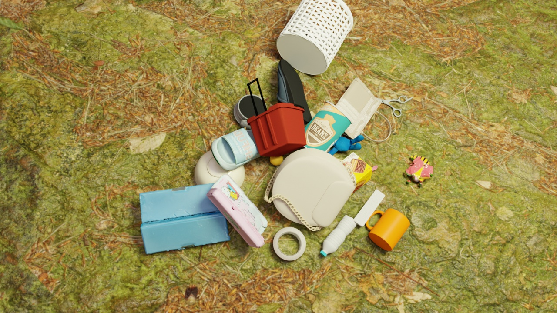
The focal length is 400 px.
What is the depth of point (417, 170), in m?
1.22
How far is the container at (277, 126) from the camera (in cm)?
112.4
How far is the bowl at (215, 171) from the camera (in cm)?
116.7
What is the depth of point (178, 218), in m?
1.06
